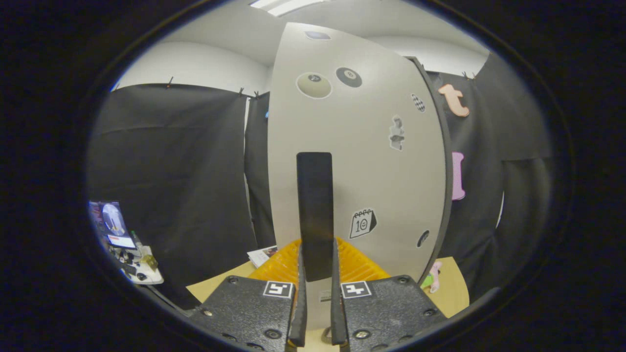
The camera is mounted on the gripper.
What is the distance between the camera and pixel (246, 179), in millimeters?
approx. 1215 mm
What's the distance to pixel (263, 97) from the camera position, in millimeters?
approx. 1142 mm
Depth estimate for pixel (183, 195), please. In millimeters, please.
approx. 772 mm
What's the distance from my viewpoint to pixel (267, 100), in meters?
approx. 1.132 m
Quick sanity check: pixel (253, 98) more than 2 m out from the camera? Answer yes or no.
no
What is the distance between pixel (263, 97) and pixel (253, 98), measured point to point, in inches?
approx. 5.1 in
